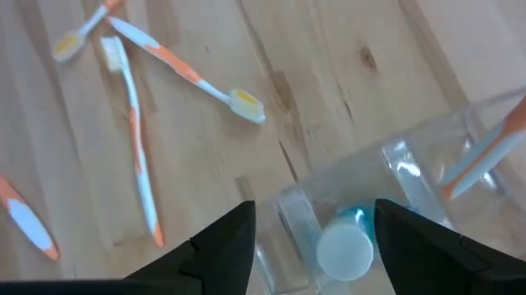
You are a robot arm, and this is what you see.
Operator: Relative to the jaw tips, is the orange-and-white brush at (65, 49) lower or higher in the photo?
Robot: Higher
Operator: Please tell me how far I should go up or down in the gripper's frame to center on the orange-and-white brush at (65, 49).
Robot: 0.059 m up
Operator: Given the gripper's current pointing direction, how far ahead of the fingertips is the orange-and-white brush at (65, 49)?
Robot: About 0.209 m
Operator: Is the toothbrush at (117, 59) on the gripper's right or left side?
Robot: Left
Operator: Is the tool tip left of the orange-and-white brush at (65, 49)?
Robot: Nope
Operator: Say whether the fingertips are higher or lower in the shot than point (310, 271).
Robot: Higher
